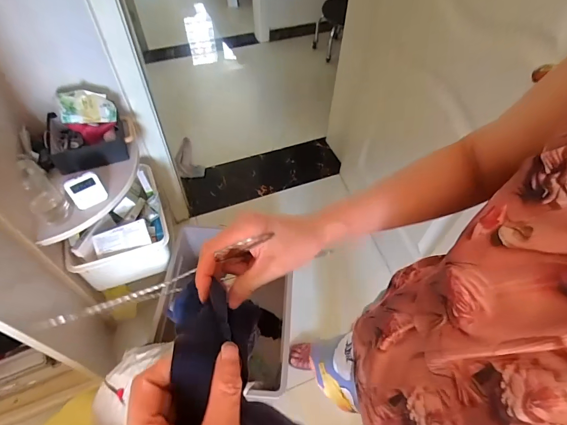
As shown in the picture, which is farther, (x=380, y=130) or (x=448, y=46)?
(x=380, y=130)

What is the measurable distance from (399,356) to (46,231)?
80.9 centimetres

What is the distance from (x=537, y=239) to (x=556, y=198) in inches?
1.08

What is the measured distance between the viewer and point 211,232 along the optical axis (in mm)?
1129

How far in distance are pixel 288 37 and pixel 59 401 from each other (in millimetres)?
2021

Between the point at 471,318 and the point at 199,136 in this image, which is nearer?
the point at 471,318

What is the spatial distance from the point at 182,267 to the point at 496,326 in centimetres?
95.7

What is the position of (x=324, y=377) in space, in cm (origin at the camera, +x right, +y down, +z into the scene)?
(6.6, 26.7, 56.5)

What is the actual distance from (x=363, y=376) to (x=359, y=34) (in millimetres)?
1123

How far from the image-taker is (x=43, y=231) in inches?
31.50

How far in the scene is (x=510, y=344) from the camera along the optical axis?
20.7cm

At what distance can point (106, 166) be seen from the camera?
93.4 cm

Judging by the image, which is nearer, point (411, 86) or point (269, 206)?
point (411, 86)

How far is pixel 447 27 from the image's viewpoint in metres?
1.167

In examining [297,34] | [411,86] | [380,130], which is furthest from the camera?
[297,34]

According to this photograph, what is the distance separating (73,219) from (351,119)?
113.1 cm

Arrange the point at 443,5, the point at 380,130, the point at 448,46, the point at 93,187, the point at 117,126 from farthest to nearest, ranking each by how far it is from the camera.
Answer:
the point at 380,130 → the point at 448,46 → the point at 443,5 → the point at 117,126 → the point at 93,187

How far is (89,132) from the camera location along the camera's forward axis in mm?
926

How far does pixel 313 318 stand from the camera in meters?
1.233

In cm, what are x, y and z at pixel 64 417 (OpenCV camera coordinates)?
(-62.7, 58.6, 99.5)

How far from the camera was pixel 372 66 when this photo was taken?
130.3 cm

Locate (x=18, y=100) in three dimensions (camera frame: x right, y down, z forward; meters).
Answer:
(-0.669, -0.284, 0.878)

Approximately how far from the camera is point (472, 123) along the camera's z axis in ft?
4.959
